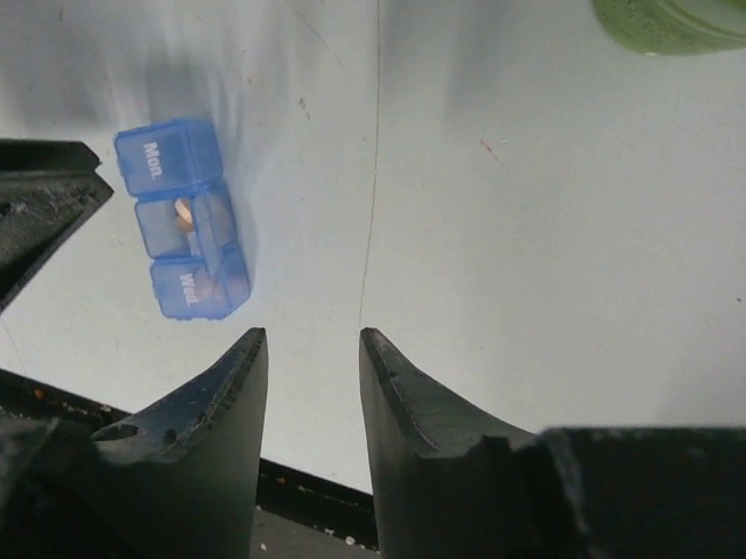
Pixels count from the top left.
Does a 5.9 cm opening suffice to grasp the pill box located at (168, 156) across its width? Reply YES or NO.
YES

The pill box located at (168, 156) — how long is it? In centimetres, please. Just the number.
8.5

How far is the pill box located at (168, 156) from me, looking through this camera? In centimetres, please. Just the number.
20.4

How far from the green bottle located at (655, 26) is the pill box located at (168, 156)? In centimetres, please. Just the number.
17.0

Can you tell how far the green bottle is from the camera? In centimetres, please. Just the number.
14.1

